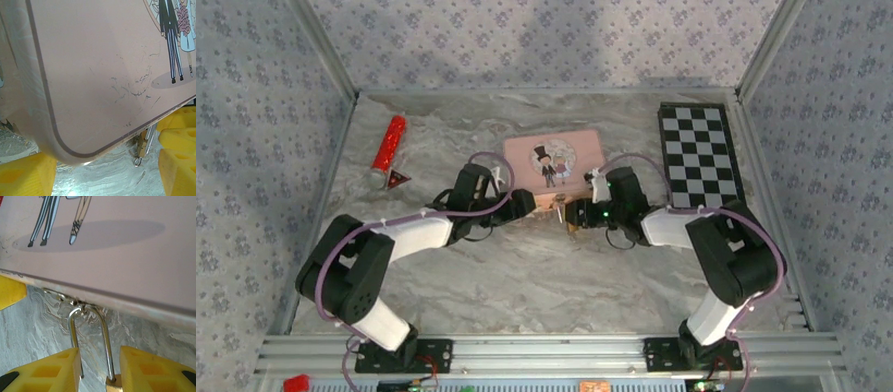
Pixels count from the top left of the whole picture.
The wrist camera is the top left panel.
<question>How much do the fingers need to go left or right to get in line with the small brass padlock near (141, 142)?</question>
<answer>It comes to 0.045 metres to the right.</answer>
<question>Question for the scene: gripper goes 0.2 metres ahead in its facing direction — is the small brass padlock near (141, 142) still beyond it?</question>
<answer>No</answer>
